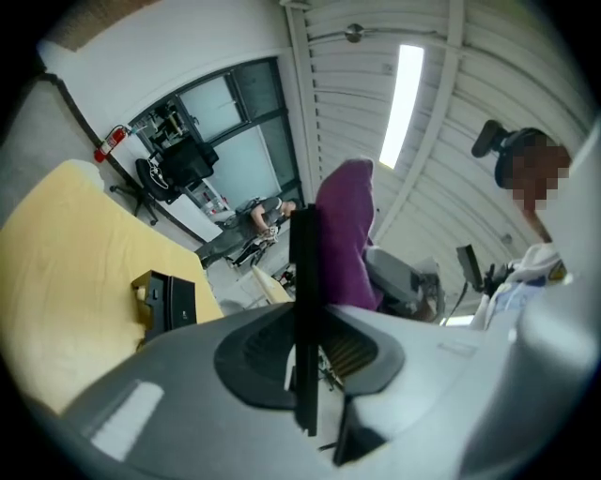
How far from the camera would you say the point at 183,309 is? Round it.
0.2 m
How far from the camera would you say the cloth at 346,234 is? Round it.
0.1 m
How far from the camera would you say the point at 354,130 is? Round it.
1.6 m
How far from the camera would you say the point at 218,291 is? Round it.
1.7 m
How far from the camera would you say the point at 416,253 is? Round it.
2.0 m
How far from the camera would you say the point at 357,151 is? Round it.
1.8 m
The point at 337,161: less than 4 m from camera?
yes
